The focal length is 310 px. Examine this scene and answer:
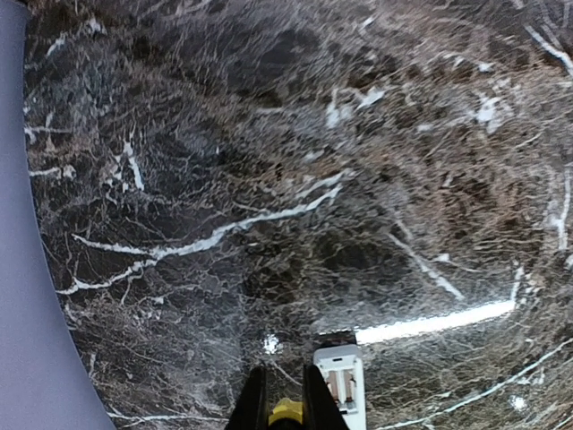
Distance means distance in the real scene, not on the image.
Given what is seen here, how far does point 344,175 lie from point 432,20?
0.444 feet

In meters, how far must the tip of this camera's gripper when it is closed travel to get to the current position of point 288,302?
0.126

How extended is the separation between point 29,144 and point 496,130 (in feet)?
1.315

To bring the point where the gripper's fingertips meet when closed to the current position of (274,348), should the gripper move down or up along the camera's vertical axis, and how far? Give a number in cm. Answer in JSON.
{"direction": "down", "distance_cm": 5.0}

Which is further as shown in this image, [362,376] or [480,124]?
[362,376]

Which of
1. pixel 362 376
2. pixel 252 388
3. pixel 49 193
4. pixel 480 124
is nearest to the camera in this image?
pixel 252 388

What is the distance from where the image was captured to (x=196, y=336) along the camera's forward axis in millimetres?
233

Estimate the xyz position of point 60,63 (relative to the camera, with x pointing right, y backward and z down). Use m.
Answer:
(-0.197, -0.204, -0.138)

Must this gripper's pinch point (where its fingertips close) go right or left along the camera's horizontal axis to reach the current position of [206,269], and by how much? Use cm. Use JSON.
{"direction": "left", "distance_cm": 5.6}

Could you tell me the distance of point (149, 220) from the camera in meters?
0.219

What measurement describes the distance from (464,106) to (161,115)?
217mm

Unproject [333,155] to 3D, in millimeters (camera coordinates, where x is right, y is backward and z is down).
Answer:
(36, -197, -40)

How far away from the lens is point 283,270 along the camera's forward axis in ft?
0.704

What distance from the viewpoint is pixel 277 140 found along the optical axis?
7.83 inches

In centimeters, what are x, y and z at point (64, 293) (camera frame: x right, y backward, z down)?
(-21.0, -24.4, 7.6)

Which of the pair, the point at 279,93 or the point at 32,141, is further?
the point at 32,141

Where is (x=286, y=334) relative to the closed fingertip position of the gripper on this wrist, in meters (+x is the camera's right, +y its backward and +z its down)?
(0.003, -0.131, 0.037)

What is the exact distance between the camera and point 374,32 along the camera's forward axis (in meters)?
0.178

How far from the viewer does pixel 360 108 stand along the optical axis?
189 millimetres

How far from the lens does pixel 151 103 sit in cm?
20.3

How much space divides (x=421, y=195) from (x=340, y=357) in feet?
0.420

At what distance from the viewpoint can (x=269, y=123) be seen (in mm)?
197

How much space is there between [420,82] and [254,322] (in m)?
0.211

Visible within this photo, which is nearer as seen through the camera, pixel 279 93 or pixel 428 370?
pixel 279 93

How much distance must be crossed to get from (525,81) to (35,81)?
42.8 centimetres

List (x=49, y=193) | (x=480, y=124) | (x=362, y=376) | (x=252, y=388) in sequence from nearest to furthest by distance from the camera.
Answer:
(x=252, y=388), (x=480, y=124), (x=362, y=376), (x=49, y=193)

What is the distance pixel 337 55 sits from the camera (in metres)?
0.184
